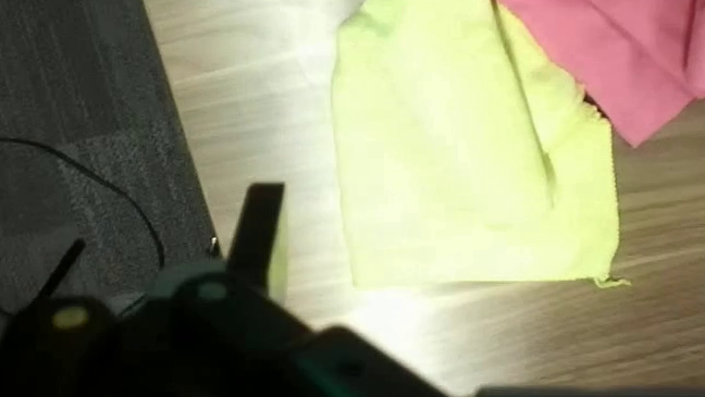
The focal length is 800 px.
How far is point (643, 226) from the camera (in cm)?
46.8
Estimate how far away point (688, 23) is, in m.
0.433
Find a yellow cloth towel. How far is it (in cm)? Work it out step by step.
Pixel: (472, 137)
Endpoints: (332, 94), (579, 88)
Size in the image = sqrt((579 - 332)^2 + (94 - 88)^2) = 247 px
True size ≈ 14.0 cm
Distance = focal length * true size / size in the image = 800 * 14.0 / 247 = 45.3 cm
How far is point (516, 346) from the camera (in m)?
0.489
